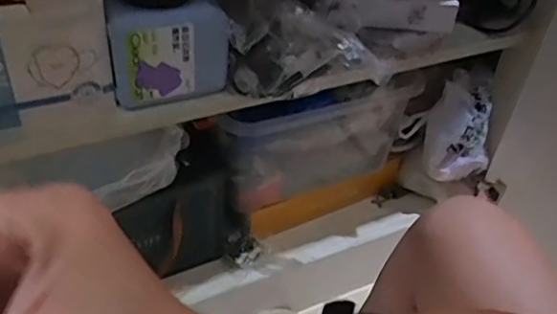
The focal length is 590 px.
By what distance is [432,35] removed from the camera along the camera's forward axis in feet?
2.385

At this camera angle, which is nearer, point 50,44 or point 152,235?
point 50,44

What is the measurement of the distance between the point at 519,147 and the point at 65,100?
73.2 centimetres

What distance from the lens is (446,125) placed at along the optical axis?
0.889m

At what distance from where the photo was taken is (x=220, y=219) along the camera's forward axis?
88.3cm

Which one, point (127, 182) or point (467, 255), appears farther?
point (127, 182)

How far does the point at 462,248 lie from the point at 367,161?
0.420 m

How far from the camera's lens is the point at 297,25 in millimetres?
654

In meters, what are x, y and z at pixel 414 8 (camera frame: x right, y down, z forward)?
(0.158, -0.172, 0.686)

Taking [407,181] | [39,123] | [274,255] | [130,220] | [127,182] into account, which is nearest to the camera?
[39,123]

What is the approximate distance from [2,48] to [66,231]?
437 millimetres

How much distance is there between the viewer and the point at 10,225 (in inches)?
5.93

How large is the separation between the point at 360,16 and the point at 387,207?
1.439 ft

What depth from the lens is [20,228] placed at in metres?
0.152

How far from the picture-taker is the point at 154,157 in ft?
2.268

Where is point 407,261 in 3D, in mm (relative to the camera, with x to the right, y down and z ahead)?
(134, 109, 616)

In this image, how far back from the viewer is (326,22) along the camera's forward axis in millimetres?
664

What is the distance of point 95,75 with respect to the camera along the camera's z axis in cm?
60.3

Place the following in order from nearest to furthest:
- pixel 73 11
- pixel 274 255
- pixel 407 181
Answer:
1. pixel 73 11
2. pixel 274 255
3. pixel 407 181

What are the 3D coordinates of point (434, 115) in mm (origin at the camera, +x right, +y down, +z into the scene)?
(243, -65, 928)

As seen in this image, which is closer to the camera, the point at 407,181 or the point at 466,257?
the point at 466,257

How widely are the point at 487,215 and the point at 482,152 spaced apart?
0.390 m

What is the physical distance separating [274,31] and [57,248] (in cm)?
52.6
